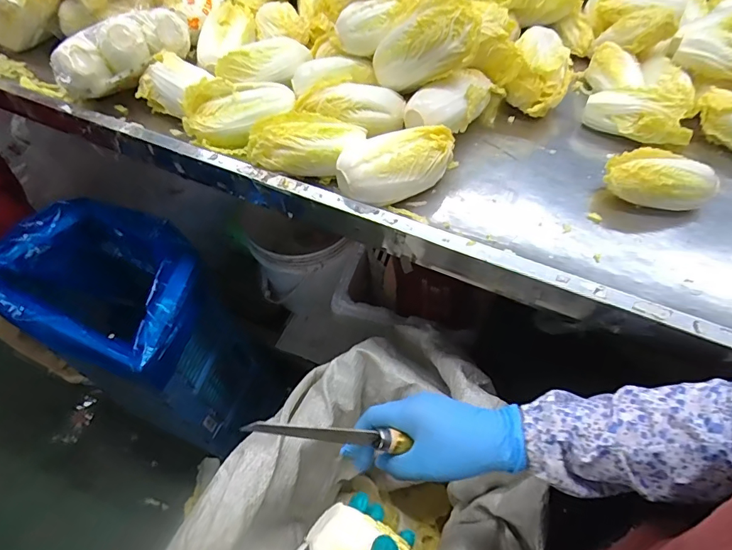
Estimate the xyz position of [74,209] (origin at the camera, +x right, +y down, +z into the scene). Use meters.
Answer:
(-0.545, -0.123, 0.852)

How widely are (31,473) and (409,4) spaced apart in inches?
54.82

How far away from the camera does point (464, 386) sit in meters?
0.56

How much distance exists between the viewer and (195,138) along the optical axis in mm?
586

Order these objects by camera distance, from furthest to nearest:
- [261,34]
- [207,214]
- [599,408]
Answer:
[207,214], [261,34], [599,408]

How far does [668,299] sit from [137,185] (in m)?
1.14

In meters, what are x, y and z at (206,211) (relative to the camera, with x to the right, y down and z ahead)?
(-0.406, -0.162, 1.162)

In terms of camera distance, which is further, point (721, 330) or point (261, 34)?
point (261, 34)

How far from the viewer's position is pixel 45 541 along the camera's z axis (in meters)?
1.09

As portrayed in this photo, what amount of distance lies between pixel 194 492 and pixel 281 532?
67.5 cm

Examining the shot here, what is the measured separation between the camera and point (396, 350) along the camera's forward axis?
0.67 meters

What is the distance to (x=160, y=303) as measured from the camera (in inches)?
28.60

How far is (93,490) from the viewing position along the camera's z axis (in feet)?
3.75

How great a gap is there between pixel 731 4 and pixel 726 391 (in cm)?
58.8

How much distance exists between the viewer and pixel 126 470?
46.01 inches

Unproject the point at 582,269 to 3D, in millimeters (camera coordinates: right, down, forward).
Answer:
(223, -5, 468)

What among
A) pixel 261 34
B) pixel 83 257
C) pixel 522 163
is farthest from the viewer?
pixel 83 257

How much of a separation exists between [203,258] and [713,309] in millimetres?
1073

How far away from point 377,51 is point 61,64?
416 mm

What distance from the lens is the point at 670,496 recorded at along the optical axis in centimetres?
34.6

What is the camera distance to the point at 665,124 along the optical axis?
555 millimetres

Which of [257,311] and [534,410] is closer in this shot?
[534,410]

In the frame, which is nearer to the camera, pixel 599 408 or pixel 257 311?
pixel 599 408
